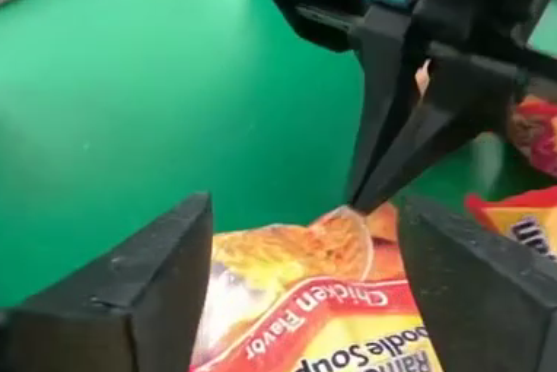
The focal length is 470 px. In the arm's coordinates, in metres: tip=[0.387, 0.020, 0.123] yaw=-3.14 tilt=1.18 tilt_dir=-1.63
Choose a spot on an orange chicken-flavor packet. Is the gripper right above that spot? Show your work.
Orange chicken-flavor packet: pixel (296, 299)
Spot straight below the gripper: below the image
Error right in the image: about 0.017 m
Error up in the image: about 0.033 m
Image right, in the arm's axes = (cos(yaw), sin(yaw)) = (cos(-3.14), sin(-3.14)) = (-1.000, -0.002)
Image up, in the arm's axes = (-sin(yaw), cos(yaw)) = (0.002, -1.000)
Move = error right * image right + error up * image up = 0.017 * (-1.000, -0.002) + 0.033 * (0.002, -1.000) = (-0.017, -0.033) m
Goal = tip + move = (0.387, 0.020) + (-0.017, -0.033) = (0.370, -0.013) m
Length of the move = sqrt((-0.017)^2 + (-0.033)^2) = 0.037 m
Lined up (within 0.02 m)? 0.037 >= 0.02, so no
